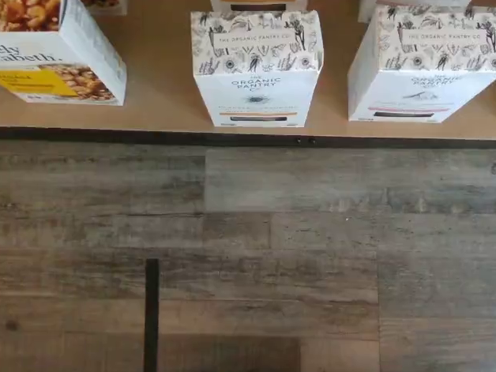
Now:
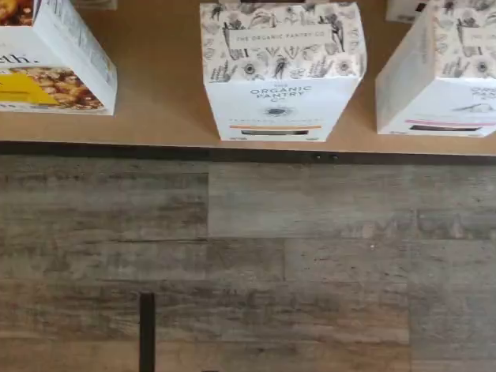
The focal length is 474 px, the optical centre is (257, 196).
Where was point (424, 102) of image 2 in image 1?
[377, 91]
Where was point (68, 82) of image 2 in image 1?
[85, 77]
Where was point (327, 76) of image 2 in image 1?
[292, 69]
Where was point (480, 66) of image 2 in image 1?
[415, 60]
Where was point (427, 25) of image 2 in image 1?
[375, 28]
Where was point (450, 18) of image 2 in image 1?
[392, 22]
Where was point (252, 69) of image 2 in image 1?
[231, 64]
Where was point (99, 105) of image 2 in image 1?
[111, 96]
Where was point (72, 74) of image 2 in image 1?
[89, 70]
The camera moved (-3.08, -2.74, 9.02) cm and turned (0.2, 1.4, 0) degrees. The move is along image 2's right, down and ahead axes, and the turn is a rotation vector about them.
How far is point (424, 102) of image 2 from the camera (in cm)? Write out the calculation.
In image 1: (377, 91)
Lens distortion: small
With the camera's turn undone = (377, 91) rotated by (-0.2, -1.4, 0) degrees = (365, 93)
Parallax in x = 365 - 424 = -59 px
Pixels from centre = 365 - 257 = 108 px
Depth = (focal length · move right - pixels from centre · move ahead) / parallax = (474 · (-3.08) - 108 · 9.02) / (-59) = (-1459.92 - 974.16) / (-59) = -2434.08 / (-59) = 41.3 cm
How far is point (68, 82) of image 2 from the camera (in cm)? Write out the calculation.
In image 1: (85, 77)
Lens distortion: small
With the camera's turn undone = (85, 77) rotated by (-0.2, -1.4, 0) degrees = (72, 78)
Parallax in x = 72 - 68 = 4 px, too small to triangulate
Depth by eye ≈ 44.1 cm
